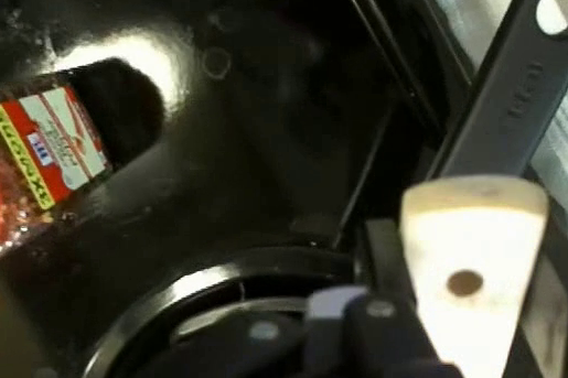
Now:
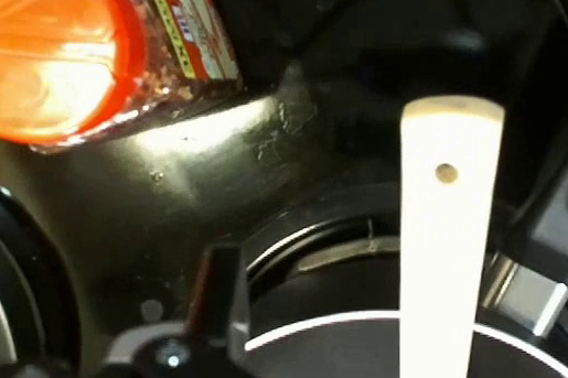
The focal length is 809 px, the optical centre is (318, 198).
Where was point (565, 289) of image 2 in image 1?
hidden
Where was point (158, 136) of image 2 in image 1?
hidden
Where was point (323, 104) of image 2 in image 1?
[191, 178]
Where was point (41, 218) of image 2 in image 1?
out of view
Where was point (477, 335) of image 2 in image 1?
out of view
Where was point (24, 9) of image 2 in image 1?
out of view
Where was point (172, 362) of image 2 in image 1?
on the gripper
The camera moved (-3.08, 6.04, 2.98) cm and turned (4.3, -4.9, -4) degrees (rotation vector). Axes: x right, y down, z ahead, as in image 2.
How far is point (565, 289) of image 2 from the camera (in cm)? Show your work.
In image 1: hidden, so can't triangulate
Depth by eye: about 28.9 cm
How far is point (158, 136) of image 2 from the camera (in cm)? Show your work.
In image 1: hidden, so can't triangulate
Depth by eye: about 39.0 cm
